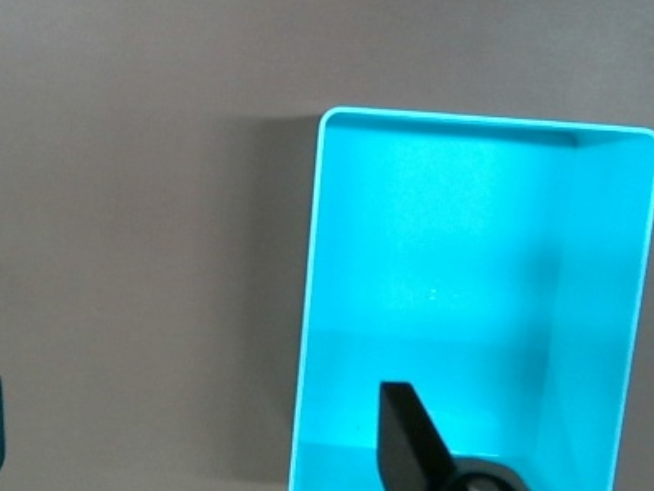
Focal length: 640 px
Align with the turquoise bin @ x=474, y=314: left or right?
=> Right
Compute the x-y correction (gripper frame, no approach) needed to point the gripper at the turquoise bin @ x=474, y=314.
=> 21.7 cm right, 11.7 cm down
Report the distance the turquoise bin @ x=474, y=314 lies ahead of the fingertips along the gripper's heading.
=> ~37.1 cm
